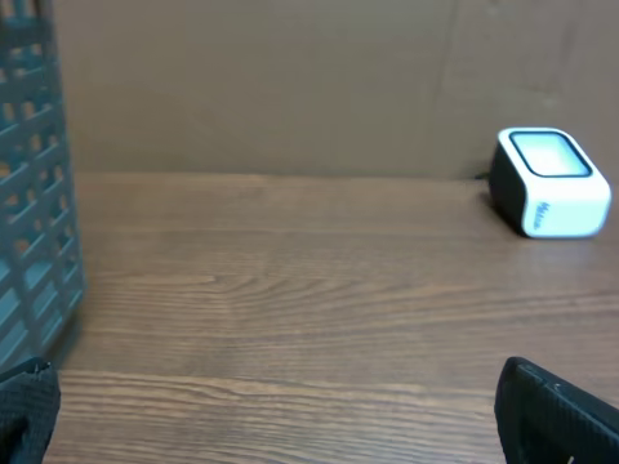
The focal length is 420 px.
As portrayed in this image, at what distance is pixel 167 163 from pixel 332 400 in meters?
0.461

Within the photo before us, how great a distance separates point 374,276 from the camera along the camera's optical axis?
0.413 meters

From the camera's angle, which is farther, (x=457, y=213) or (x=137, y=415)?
(x=457, y=213)

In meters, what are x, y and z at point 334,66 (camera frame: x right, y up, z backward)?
(0.032, 0.218, -0.556)

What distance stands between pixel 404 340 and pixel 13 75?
0.315 metres

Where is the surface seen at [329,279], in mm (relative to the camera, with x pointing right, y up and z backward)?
(18, -45, -407)

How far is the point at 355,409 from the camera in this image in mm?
283

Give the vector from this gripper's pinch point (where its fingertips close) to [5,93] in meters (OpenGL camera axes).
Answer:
(-0.142, 0.104, -0.100)

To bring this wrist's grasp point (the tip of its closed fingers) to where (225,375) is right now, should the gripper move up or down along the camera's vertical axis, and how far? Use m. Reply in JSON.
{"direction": "down", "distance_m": 0.071}

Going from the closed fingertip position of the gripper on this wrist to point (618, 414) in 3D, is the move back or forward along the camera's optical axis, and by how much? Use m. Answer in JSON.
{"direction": "back", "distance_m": 0.023}

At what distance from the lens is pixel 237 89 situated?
22.42 inches

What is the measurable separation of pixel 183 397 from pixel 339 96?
43.8cm

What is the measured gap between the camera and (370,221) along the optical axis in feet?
1.666

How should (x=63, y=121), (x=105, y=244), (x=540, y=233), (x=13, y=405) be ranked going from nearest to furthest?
(x=13, y=405) → (x=63, y=121) → (x=105, y=244) → (x=540, y=233)

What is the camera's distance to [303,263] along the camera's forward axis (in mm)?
426

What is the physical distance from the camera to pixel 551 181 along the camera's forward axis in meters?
0.472

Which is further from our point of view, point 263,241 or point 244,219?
point 244,219

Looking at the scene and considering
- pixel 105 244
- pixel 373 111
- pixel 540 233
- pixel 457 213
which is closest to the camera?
pixel 105 244

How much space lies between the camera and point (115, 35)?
1.749 feet

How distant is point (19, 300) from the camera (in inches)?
8.65

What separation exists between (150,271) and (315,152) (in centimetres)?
31.0

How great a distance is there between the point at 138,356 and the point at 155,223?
211 mm

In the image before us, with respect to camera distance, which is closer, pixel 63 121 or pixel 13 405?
pixel 13 405

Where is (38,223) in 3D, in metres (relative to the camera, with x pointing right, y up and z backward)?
(-0.162, 0.005, -0.235)

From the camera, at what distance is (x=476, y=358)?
0.328 meters

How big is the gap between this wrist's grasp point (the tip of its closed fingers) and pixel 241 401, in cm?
20.7

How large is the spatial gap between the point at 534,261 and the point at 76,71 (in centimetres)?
61.8
